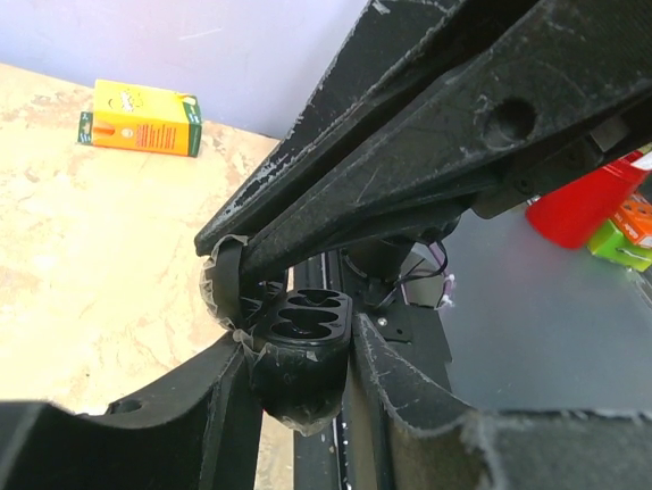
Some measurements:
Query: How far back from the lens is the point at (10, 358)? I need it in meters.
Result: ~0.311 m
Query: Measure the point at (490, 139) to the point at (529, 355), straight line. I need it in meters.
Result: ~0.473 m
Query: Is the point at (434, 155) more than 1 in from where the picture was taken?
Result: yes
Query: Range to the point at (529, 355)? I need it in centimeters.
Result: ~48.6 cm
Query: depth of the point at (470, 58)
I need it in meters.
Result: ~0.080 m
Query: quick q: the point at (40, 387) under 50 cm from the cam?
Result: yes
